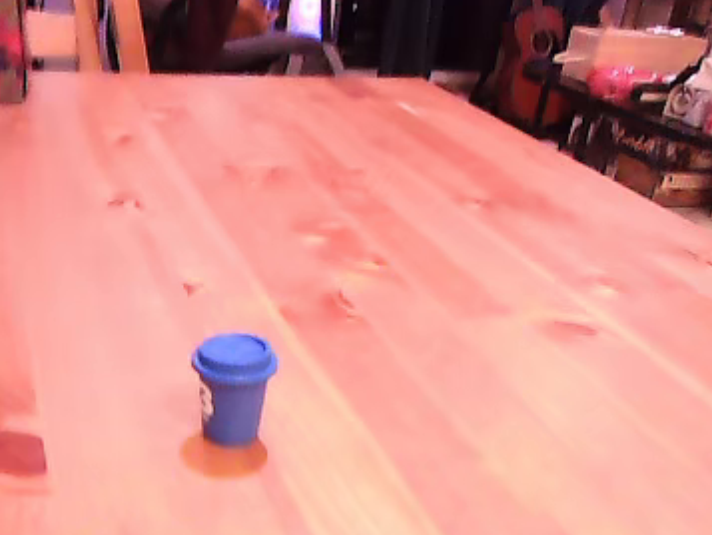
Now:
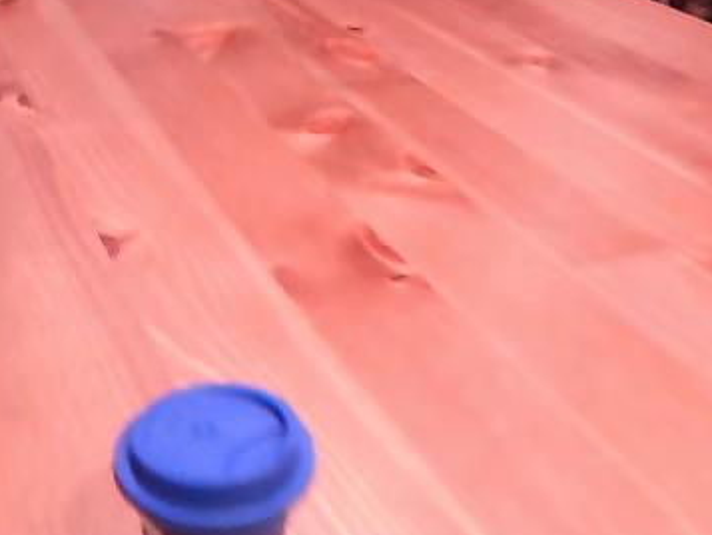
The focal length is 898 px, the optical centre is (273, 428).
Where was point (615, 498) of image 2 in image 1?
[434, 417]
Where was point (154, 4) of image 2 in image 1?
[224, 146]
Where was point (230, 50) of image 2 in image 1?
[271, 181]
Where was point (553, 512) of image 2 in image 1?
[400, 420]
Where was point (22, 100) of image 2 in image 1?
[137, 205]
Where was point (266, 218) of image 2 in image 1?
[279, 281]
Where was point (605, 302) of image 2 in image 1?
[465, 337]
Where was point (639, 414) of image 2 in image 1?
[461, 386]
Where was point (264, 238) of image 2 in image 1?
[276, 291]
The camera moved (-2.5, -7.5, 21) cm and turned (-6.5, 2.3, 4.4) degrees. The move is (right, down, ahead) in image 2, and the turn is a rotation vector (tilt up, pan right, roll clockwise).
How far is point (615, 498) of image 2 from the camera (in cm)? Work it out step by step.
Same point in image 1: (434, 417)
Lens distortion: small
With the camera's turn undone = (434, 417) rotated by (6.5, -2.3, -4.4) degrees = (393, 304)
Parallax in x = 393 - 615 = -222 px
Pixels from centre = 393 - 273 = 120 px
Depth = (focal length * move right - pixels from centre * move ahead) / parallax = (898 * (-2.5) - 120 * 21) / (-222) = (-2245 - 2520) / (-222) = -4765 / (-222) = 21.5 cm
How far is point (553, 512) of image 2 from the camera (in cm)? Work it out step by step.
Same point in image 1: (400, 420)
Lens distortion: small
With the camera's turn undone = (400, 420) rotated by (6.5, -2.3, -4.4) degrees = (359, 310)
Parallax in y = 310 - 512 = -202 px
Pixels from centre = 310 - 428 = -118 px
Depth = (focal length * move down - pixels from centre * move ahead) / parallax = (898 * (-7.5) - (-118) * 21) / (-202) = (-6735 - (-2478)) / (-202) = -4257 / (-202) = 21.1 cm
